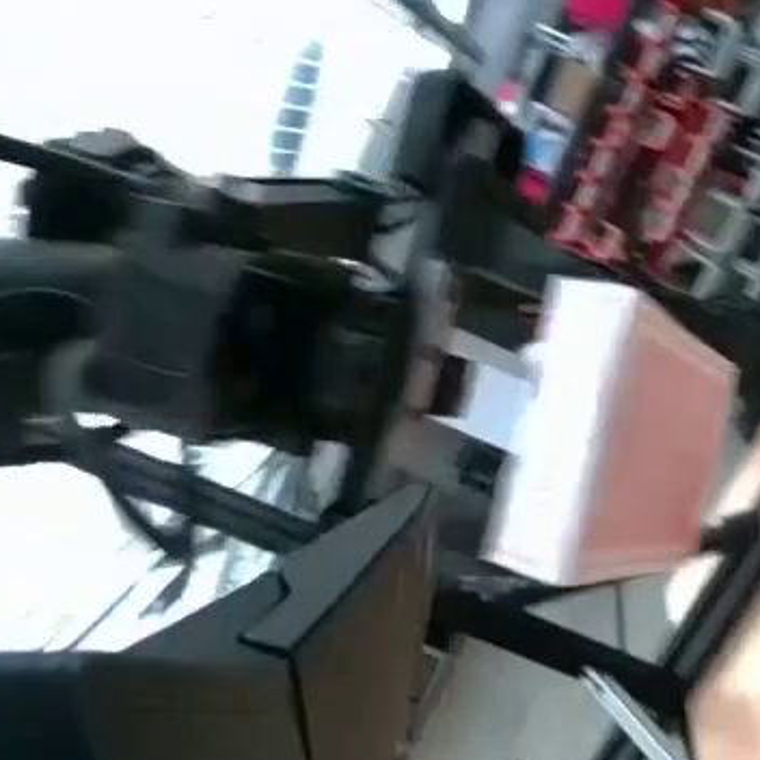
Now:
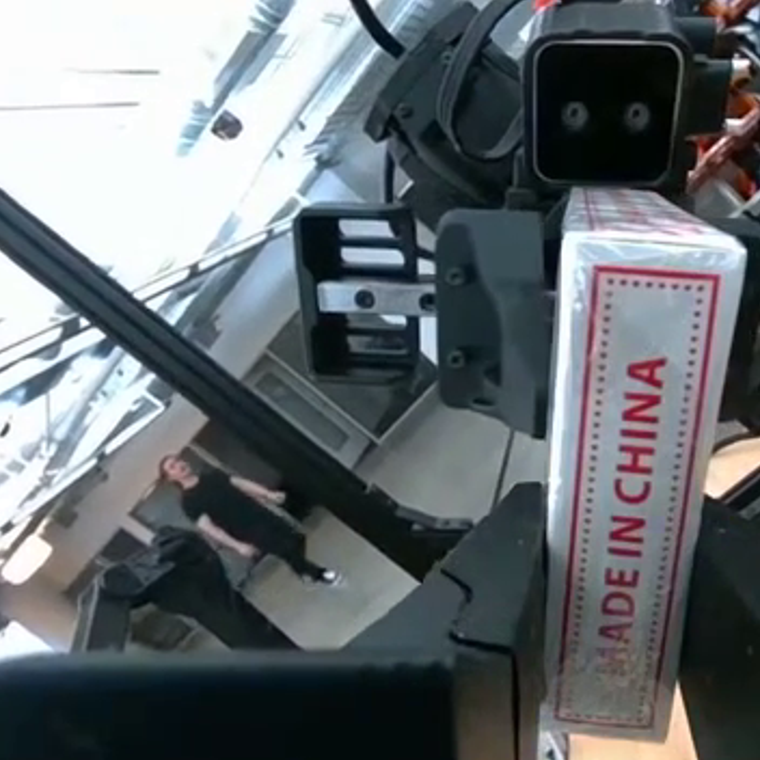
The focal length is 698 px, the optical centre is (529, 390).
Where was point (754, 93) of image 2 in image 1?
[711, 99]
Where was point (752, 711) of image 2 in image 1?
on the gripper
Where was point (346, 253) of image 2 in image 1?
moved
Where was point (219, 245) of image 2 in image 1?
hidden
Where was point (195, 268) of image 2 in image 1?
hidden
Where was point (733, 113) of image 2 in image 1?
[701, 125]
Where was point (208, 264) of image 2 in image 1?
hidden
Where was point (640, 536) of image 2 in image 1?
moved
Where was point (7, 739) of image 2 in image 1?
on the gripper
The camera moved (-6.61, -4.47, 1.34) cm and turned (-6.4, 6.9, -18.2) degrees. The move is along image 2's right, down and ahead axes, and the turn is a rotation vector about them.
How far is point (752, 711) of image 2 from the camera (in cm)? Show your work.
In image 1: it moves with the camera, so can't triangulate
Estimated depth ≈ 6.5 cm
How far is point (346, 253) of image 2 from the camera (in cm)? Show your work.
In image 1: it moved, so can't triangulate
Estimated depth ≈ 22.2 cm
